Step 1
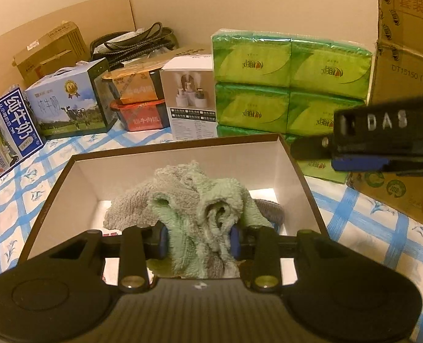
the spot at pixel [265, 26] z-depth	82.1 cm
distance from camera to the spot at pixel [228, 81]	36.6 cm
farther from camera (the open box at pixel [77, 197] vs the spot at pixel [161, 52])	the spot at pixel [161, 52]
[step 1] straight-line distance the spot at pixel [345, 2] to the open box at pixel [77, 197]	97.5 cm
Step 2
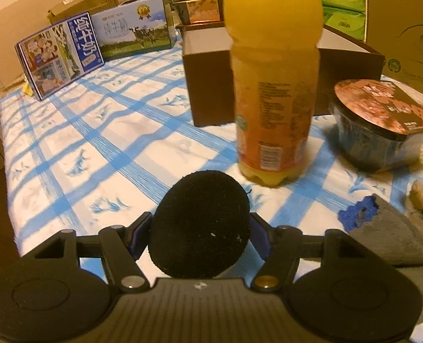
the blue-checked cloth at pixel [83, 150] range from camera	33.9 cm
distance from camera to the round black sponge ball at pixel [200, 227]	12.7 cm
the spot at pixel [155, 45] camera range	69.8 cm
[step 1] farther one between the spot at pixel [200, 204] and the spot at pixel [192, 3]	the spot at pixel [192, 3]
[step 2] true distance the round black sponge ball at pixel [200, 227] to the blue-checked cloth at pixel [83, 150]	30.4 cm
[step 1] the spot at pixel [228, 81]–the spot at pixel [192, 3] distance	95.3 cm
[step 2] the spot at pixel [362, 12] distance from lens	39.2 cm
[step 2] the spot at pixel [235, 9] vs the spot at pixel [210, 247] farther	the spot at pixel [235, 9]
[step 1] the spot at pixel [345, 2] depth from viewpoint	53.1 cm
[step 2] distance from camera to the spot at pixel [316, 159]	28.0 cm
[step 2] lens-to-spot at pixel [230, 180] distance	15.8 cm
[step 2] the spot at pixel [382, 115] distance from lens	19.7 cm
